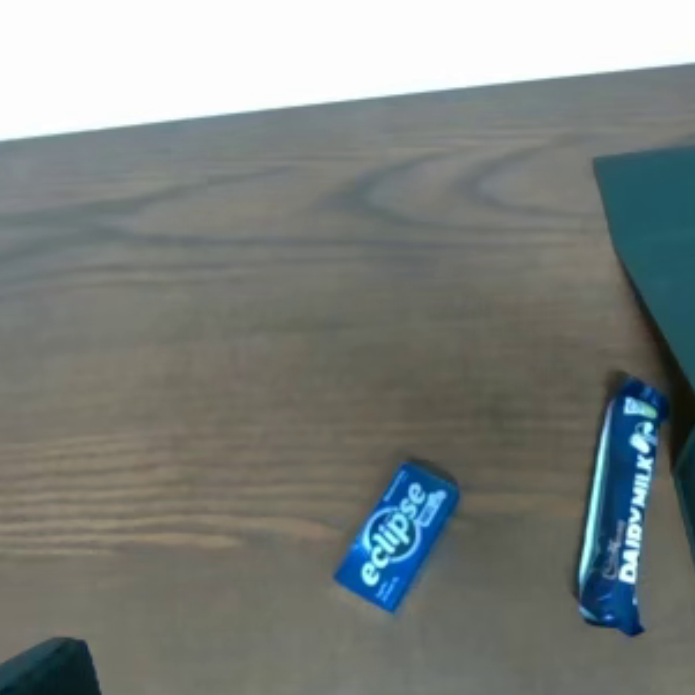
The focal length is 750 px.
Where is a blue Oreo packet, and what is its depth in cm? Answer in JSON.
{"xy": [395, 539], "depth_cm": 41.4}
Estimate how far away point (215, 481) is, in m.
0.46
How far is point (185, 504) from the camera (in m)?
0.46
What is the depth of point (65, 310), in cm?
52.6
